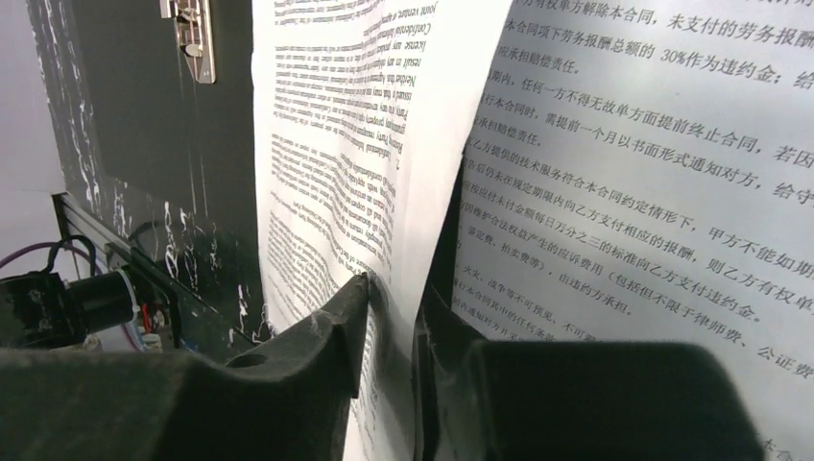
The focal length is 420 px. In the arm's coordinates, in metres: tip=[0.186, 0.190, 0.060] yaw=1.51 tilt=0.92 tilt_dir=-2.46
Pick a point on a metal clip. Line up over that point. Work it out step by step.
Metal clip: at (190, 33)
Where the gripper would land: (385, 284)
Error right in the picture ~ -0.212 m
Error up in the picture ~ 0.117 m
Picture right, in the arm's axes = (cos(yaw), sin(yaw)) = (cos(1.51), sin(1.51)) = (0.061, 0.998)
Picture up, in the arm's axes = (-sin(yaw), cos(yaw)) = (-0.998, 0.061)
Move = error right * picture right + error up * picture up = -0.212 * (0.061, 0.998) + 0.117 * (-0.998, 0.061) = (-0.130, -0.204) m
Goal = tip + move = (0.186, 0.190) + (-0.130, -0.204) = (0.056, -0.014) m
Length of the move = sqrt((-0.130)**2 + (-0.204)**2) = 0.242 m
Lined up already (within 0.02 m)? 0.242 >= 0.02, so no
